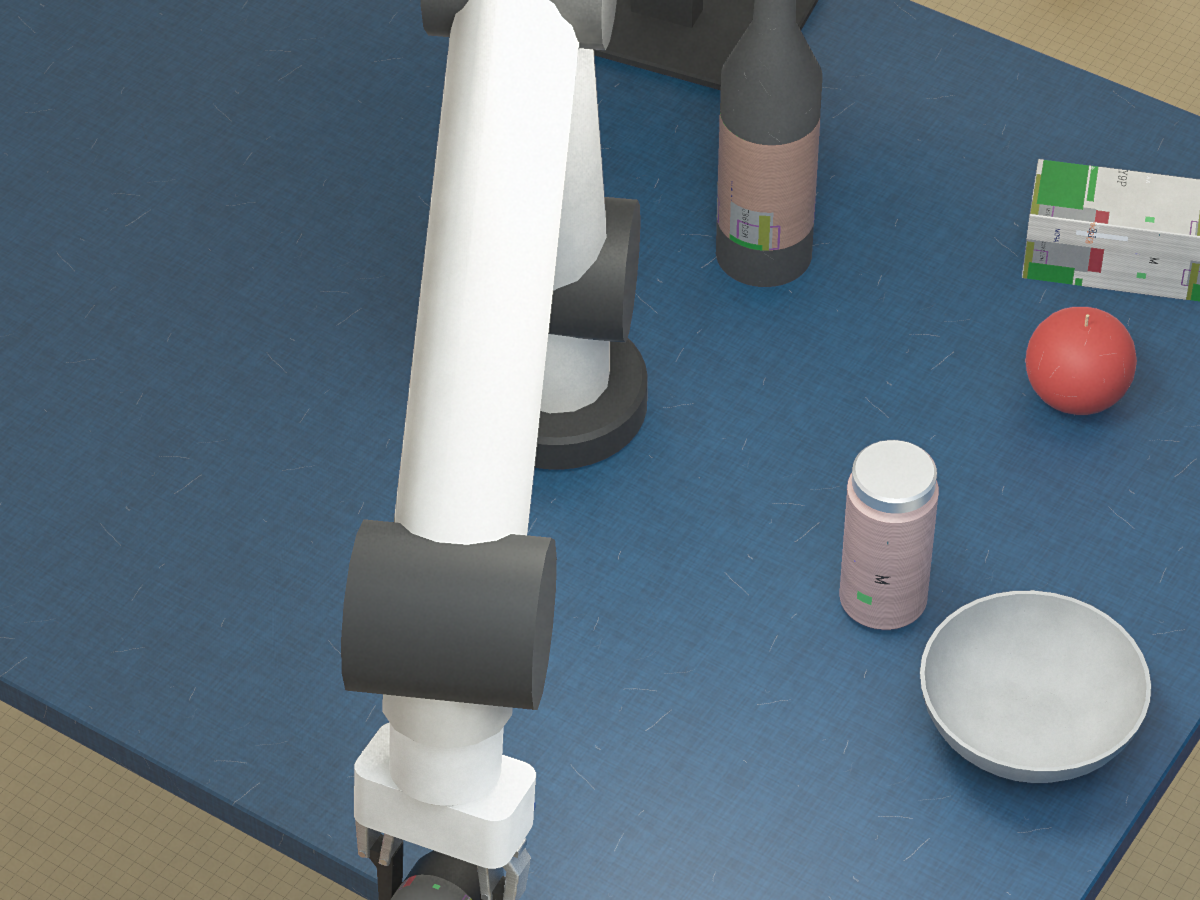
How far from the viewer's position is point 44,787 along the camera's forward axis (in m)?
3.48

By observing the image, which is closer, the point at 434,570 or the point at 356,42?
the point at 434,570

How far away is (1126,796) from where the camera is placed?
92.82 inches

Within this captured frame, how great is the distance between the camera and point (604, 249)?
244.0 centimetres

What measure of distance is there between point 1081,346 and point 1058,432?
76 millimetres

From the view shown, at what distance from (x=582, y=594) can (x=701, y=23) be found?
0.62m

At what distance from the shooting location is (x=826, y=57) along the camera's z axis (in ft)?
9.41

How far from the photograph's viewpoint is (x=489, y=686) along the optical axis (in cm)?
199.9

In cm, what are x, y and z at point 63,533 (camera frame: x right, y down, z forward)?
(-39.3, 6.1, 252.0)

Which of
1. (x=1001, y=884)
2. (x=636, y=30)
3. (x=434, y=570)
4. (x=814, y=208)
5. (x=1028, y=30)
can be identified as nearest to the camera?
(x=434, y=570)

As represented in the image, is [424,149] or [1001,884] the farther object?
[424,149]

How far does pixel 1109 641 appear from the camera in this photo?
2401mm

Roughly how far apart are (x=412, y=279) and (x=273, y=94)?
0.25 meters

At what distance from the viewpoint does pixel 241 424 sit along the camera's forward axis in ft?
8.51

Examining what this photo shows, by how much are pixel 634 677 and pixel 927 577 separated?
219 mm

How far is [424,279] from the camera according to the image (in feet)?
6.82

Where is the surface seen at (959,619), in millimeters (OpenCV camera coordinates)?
(251, 118, 2403)
